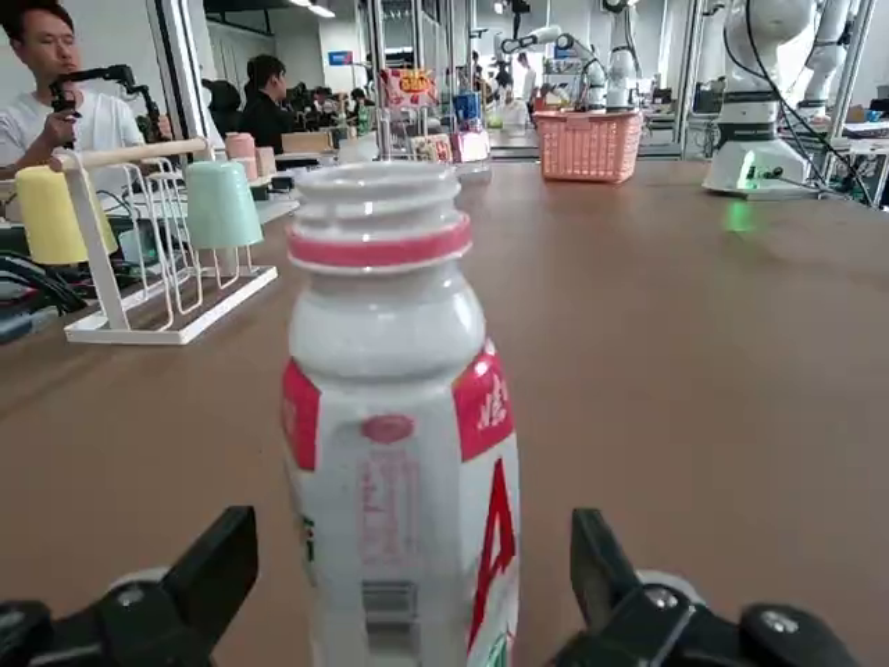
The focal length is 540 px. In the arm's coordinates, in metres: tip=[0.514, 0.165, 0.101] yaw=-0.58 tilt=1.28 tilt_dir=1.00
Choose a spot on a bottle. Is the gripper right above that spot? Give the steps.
Bottle: pixel (400, 418)
Going straight down, the gripper lands at: (418, 516)
Error right in the picture ~ 0.002 m
Error up in the picture ~ -0.029 m, ignoring height (the point only appears above the landing spot because of the viewpoint)
Picture right, in the arm's axes = (cos(yaw), sin(yaw)) = (cos(-0.58), sin(-0.58)) = (0.836, -0.548)
Picture up, in the arm's axes = (-sin(yaw), cos(yaw)) = (0.548, 0.836)
Move = error right * picture right + error up * picture up = 0.002 * (0.836, -0.548) + (-0.029) * (0.548, 0.836) = (-0.014, -0.025) m
New position = tip + move = (0.514, 0.165) + (-0.014, -0.025) = (0.500, 0.140) m
Distance to move = sqrt((-0.014)**2 + (-0.025)**2) = 0.029 m
Lined up (within 0.02 m)? 0.029 >= 0.02, so no
